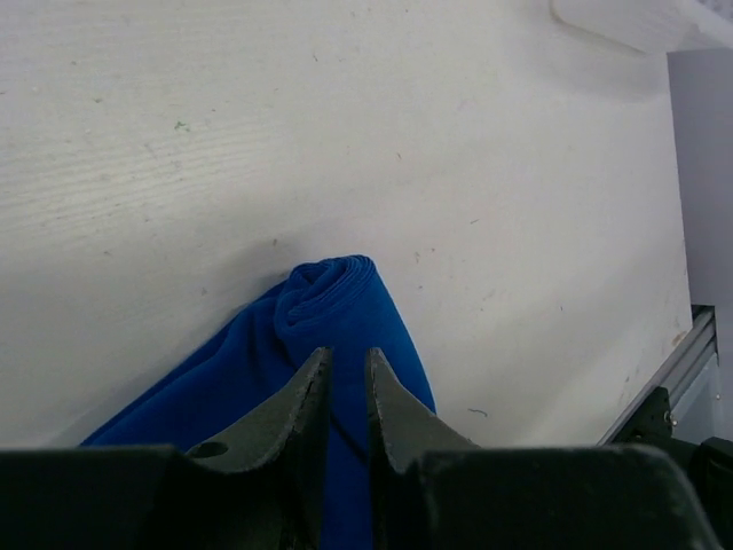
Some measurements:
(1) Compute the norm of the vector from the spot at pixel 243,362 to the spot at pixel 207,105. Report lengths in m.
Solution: Somewhere around 0.123 metres.
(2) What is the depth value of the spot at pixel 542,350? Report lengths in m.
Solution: The camera is 0.390 metres from the spot at pixel 542,350.
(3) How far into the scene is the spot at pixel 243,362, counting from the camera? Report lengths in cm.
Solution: Close to 21.4 centimetres.
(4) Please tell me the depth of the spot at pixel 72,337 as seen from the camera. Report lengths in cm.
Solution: It's about 18.1 centimetres away.
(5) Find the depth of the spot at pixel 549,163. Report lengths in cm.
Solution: Estimated at 38.4 centimetres.
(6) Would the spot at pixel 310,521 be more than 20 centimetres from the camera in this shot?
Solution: no
